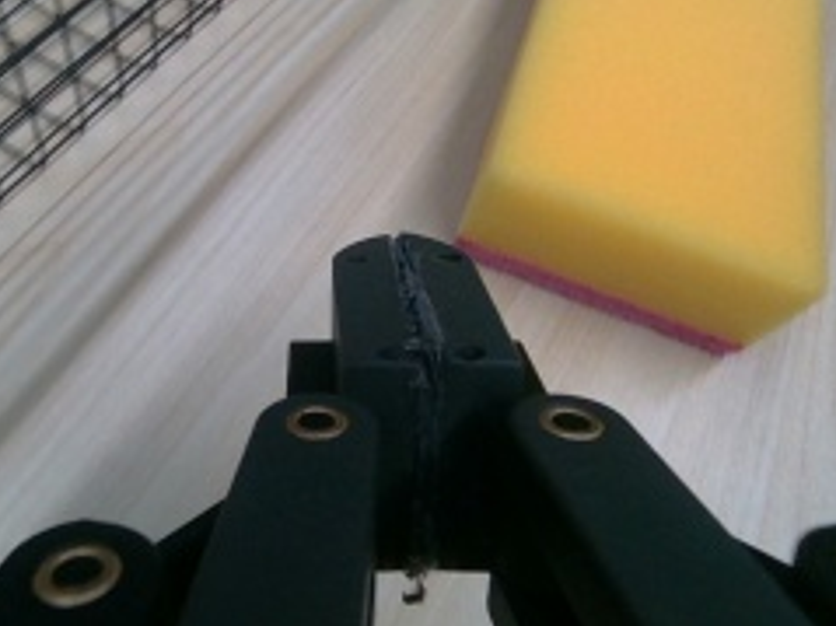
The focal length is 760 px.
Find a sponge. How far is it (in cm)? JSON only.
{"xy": [662, 120], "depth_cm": 16.8}
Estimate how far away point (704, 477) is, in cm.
15.6
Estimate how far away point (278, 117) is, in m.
0.192
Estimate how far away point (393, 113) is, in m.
0.197
